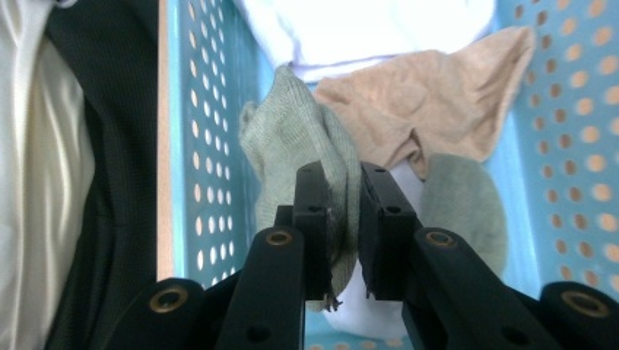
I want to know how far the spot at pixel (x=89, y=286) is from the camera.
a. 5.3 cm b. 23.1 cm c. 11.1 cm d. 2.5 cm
b
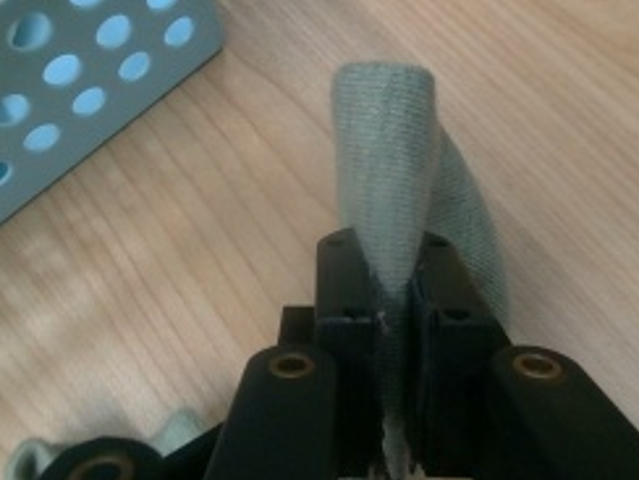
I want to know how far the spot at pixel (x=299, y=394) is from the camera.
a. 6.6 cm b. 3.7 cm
a
